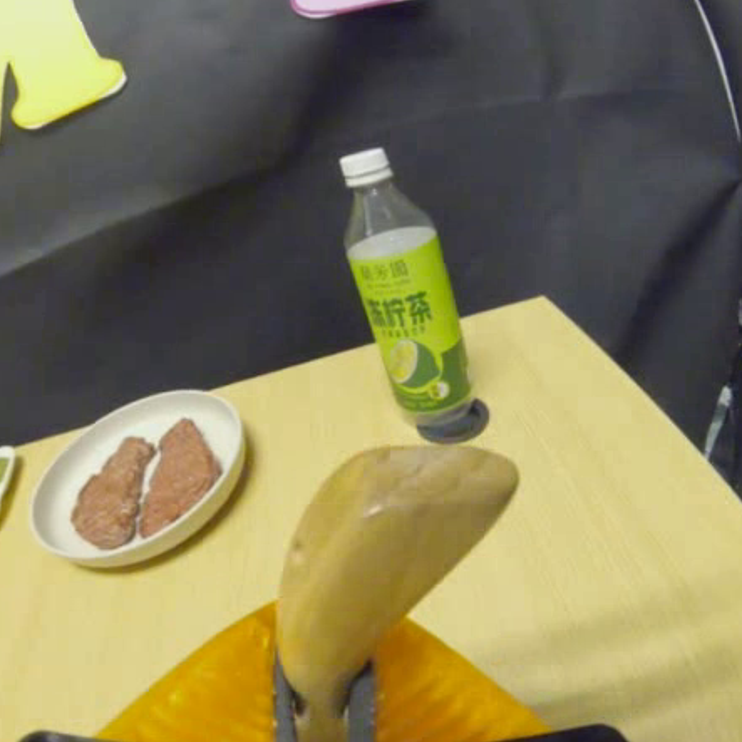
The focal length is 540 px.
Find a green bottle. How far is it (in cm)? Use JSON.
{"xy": [396, 252], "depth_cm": 30.9}
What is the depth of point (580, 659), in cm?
20.1
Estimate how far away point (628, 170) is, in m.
0.53
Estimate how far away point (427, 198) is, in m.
0.57
